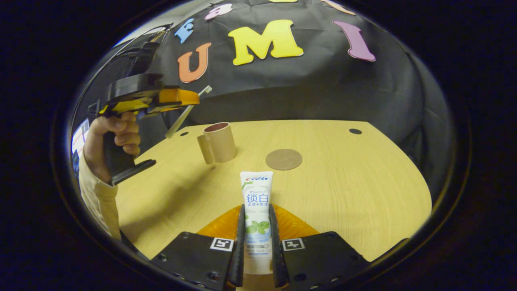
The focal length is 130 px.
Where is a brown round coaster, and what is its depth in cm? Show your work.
Pixel: (284, 159)
Edge pixels: (265, 159), (302, 159)
Span in pixels = 302 - 265 = 37 px
Real span ≈ 9.3 cm
Depth = focal length · real span / span in pixels = 130 · 9.3 / 37 = 32.7 cm
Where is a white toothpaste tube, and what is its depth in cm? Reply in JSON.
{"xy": [257, 210], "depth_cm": 12.3}
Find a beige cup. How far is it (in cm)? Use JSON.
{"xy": [220, 142], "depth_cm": 31.7}
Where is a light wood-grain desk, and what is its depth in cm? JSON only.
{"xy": [343, 190], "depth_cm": 19.8}
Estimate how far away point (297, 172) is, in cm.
27.3
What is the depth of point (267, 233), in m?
0.098
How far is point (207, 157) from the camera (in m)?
0.301
